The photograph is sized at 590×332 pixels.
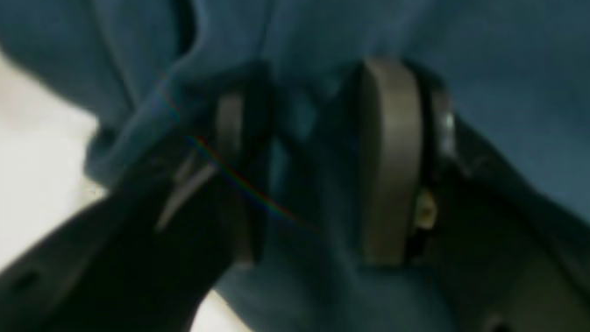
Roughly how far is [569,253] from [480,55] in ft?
0.216

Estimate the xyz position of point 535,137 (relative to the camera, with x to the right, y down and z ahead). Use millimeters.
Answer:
(64, -8, 122)

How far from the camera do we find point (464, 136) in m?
0.088

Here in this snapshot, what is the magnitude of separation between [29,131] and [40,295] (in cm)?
9.2

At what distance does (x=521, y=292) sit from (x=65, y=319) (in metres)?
0.060

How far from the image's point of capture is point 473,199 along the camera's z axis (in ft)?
0.258

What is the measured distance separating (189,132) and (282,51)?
31mm

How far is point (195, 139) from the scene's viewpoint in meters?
0.095

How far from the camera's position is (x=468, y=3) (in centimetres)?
10.9

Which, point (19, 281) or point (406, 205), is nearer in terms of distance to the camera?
point (19, 281)

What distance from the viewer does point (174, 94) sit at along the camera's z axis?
0.110 metres

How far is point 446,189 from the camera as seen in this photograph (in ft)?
0.284

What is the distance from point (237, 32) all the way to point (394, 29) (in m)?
0.037

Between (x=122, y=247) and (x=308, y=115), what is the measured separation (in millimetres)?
56

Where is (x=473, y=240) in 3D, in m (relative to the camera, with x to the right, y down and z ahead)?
(0.031, 0.013, 0.081)

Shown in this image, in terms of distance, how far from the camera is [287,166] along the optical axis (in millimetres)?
115

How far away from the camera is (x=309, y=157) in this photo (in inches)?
4.47

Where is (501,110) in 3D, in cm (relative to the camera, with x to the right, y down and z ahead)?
(5.3, -1.4, 11.9)

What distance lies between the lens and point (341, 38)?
11.0 cm
